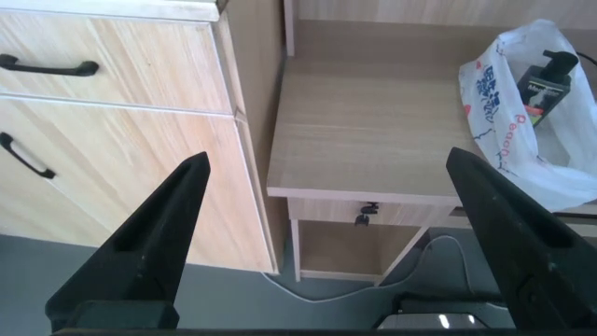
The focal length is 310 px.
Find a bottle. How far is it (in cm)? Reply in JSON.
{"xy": [544, 83], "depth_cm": 47.6}
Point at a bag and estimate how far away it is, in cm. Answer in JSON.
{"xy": [519, 147], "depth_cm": 42.3}
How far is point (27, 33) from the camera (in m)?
0.348
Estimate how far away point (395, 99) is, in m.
0.587
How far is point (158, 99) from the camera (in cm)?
40.6
